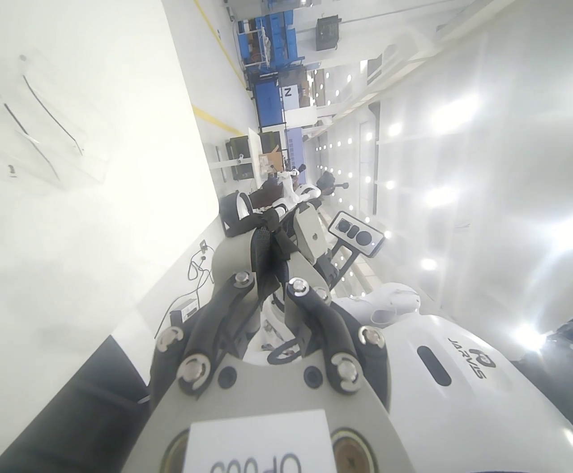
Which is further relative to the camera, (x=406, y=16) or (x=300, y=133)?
(x=300, y=133)

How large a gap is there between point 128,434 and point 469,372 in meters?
0.818

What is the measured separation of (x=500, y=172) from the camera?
316.0 centimetres

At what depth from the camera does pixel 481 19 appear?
10.273ft

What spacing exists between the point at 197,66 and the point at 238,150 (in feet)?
3.533

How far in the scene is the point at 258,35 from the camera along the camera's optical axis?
16.207 feet

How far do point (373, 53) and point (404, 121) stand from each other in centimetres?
185.8

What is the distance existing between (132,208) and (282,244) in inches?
12.53

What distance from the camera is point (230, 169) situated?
10.245 feet

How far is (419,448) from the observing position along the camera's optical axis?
0.937ft

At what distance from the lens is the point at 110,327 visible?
0.889 ft

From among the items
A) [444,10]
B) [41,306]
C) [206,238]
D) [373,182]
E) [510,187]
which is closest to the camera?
[41,306]

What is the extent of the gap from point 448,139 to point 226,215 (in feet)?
14.580

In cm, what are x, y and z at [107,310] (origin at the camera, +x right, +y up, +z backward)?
(-22.7, -10.2, -27.0)

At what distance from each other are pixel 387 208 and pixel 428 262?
1.718 metres

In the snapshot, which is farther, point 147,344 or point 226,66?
point 226,66

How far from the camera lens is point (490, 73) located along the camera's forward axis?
3151 mm

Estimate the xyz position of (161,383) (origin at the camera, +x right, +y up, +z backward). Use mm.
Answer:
(-37, -47, -64)

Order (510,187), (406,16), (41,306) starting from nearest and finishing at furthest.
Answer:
1. (41,306)
2. (510,187)
3. (406,16)

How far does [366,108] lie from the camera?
6.087 metres

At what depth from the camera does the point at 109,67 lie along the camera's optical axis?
0.323 m

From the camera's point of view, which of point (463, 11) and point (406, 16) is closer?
point (463, 11)

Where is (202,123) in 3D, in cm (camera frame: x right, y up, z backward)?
(-88.4, 133.3, -239.9)
